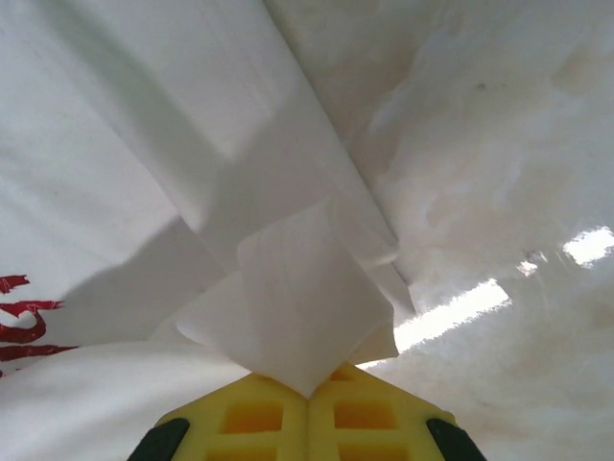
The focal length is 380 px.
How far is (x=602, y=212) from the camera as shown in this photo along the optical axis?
0.388ft

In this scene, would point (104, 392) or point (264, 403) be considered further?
point (104, 392)

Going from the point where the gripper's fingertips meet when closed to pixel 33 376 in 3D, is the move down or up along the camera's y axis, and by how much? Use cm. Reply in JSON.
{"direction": "down", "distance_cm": 3.0}

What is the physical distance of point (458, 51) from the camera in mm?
112

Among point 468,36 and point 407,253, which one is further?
point 407,253

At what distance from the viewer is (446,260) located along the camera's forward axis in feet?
0.44

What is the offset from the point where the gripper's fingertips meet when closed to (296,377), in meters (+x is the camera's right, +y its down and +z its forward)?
(-0.003, -0.006, -0.016)

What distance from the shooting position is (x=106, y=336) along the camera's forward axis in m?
0.18

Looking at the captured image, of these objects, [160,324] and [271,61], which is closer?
[271,61]

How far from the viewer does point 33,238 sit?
0.552 feet

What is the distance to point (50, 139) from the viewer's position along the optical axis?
0.490 ft

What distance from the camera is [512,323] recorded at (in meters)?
0.14

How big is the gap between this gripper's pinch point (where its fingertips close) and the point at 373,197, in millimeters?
65

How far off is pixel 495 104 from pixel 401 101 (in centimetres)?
2.8

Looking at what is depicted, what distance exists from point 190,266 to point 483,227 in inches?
4.43

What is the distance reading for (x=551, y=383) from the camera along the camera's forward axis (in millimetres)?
141

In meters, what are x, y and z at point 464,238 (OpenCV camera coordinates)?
(0.054, 0.001, 0.130)

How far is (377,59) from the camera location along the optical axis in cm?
11.7

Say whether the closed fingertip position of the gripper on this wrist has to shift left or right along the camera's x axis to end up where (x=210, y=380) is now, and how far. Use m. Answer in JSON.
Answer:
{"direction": "left", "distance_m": 0.041}

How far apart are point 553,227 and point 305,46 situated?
9.9cm

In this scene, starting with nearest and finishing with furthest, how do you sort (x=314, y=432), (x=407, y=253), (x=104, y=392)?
(x=314, y=432)
(x=407, y=253)
(x=104, y=392)

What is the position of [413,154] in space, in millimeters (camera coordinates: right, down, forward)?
(35, -26, 124)

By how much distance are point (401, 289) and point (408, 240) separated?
19 millimetres

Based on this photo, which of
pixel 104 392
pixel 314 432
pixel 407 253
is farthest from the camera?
pixel 104 392

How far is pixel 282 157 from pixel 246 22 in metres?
0.04

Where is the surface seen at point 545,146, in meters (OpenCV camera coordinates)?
(0.073, -0.027, 0.115)

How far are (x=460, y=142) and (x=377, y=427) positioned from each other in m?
0.09
